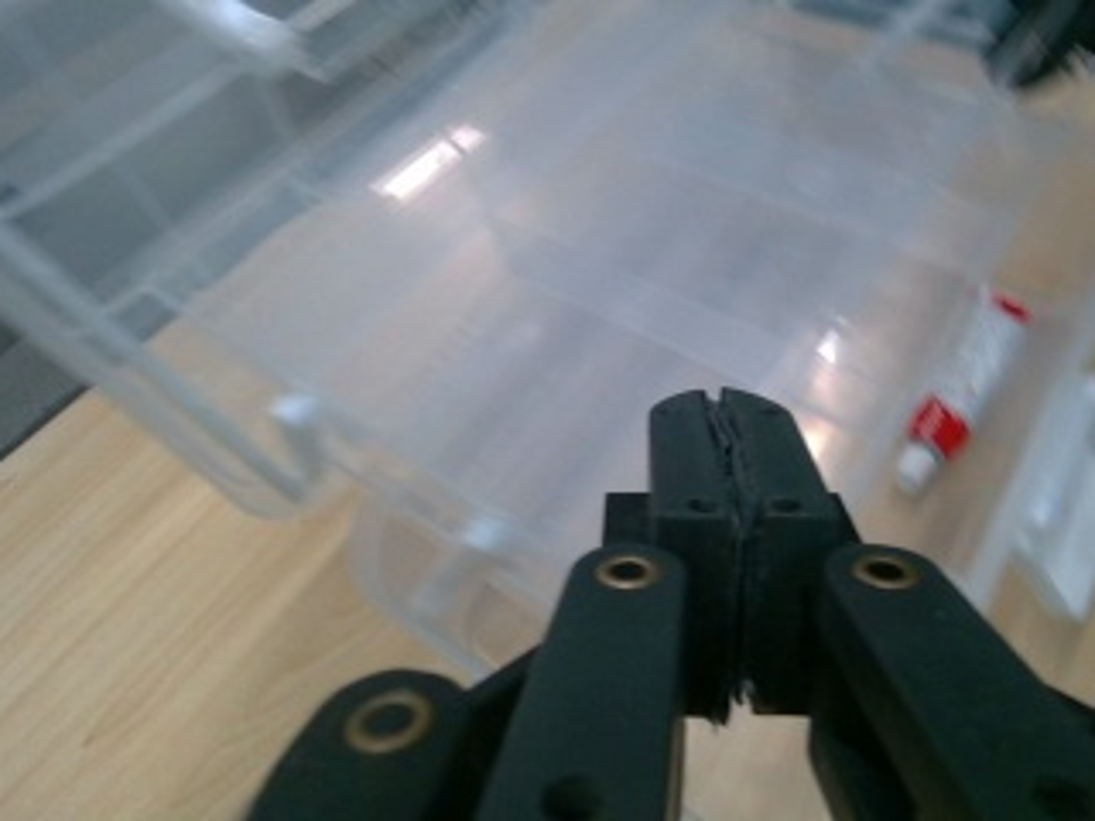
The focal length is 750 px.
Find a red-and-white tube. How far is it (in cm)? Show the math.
Position in the image: (970, 374)
Edges: (936, 381), (983, 408)
Size in the image = sqrt((983 - 936)^2 + (408 - 381)^2) = 54 px
Actual size: about 2.4 cm
Distance from the camera = focal length * actual size / size in the image = 750 * 2.4 / 54 = 33.3 cm
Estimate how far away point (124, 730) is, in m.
0.32
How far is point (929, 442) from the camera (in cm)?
33.0
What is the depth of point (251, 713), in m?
0.32
